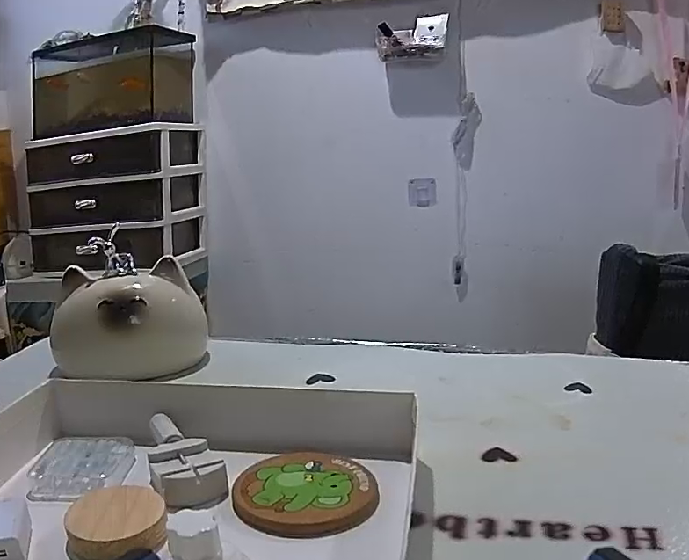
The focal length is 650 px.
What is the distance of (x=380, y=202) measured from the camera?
1339 mm

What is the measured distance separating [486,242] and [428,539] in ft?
3.216

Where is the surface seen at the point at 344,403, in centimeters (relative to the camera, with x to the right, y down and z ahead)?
(-0.1, 9.2, 48.4)

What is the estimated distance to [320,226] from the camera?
4.526 feet

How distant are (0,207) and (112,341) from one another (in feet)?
3.545

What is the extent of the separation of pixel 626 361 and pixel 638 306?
17.3 centimetres

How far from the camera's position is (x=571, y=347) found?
128.2 centimetres

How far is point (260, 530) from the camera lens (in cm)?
38.3

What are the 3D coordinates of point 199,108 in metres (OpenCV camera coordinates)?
(-0.315, -0.382, 1.384)

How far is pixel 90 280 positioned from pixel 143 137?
609 mm

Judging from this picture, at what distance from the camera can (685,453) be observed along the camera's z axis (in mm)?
464

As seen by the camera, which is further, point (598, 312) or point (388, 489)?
point (598, 312)

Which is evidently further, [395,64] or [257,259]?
[257,259]

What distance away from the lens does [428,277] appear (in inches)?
52.77

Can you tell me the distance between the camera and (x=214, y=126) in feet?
4.567

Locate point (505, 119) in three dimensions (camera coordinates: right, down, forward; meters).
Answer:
(0.311, -0.324, 1.243)

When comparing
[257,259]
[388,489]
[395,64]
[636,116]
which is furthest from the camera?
[257,259]

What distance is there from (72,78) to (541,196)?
3.220ft

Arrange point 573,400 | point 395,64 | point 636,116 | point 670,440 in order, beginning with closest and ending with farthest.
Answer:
point 670,440 → point 573,400 → point 636,116 → point 395,64

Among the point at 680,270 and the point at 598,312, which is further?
the point at 598,312

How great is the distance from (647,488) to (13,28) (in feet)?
5.548

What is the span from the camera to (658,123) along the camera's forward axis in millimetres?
1160

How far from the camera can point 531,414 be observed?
0.554 m
